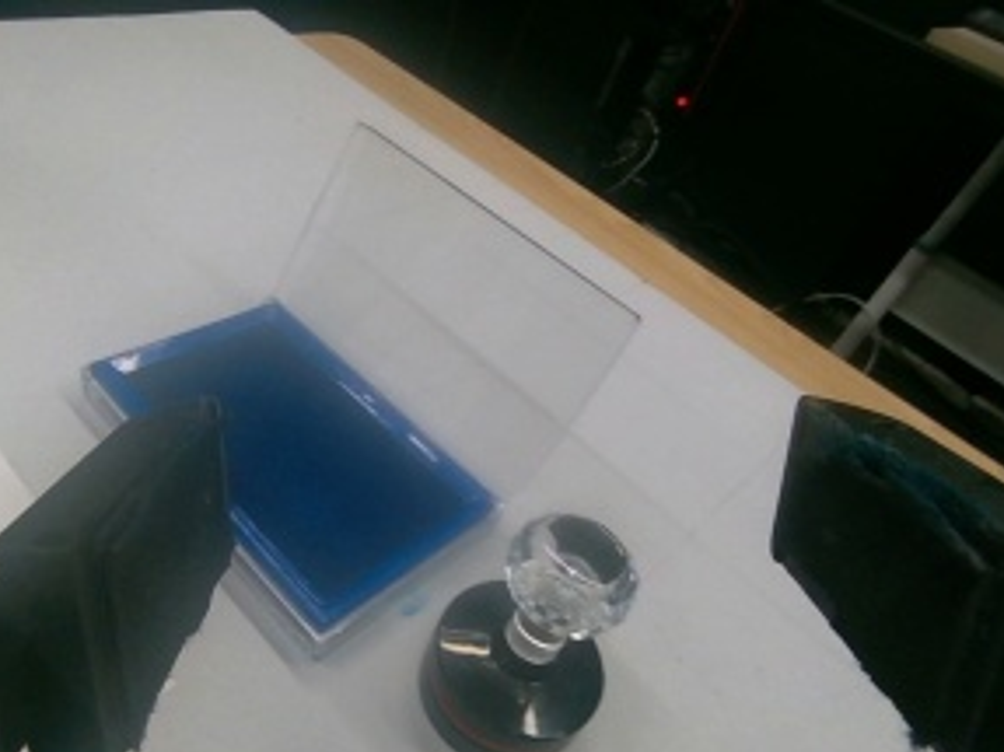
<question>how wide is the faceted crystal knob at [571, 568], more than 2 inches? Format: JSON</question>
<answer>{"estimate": false}</answer>
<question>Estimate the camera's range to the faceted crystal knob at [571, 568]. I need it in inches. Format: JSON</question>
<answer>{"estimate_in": 7.4}</answer>
